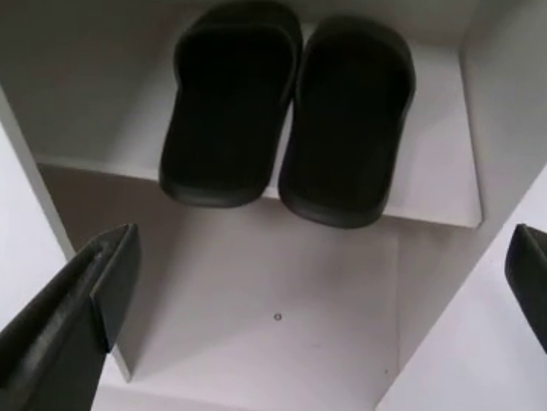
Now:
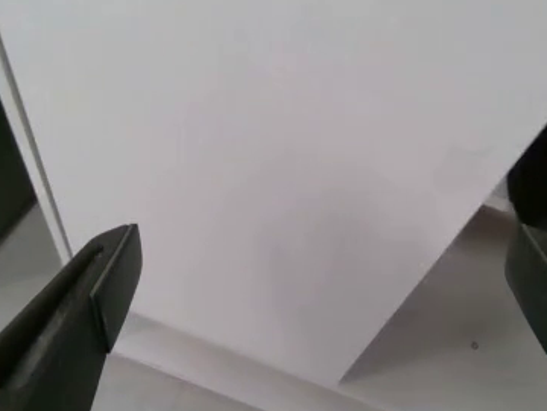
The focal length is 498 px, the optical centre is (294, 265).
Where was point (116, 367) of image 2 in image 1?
out of view
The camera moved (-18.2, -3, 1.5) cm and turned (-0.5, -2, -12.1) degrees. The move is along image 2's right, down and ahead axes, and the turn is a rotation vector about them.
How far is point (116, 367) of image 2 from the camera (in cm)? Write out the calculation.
In image 1: out of view, so can't triangulate
Depth by eye ≈ 55.1 cm
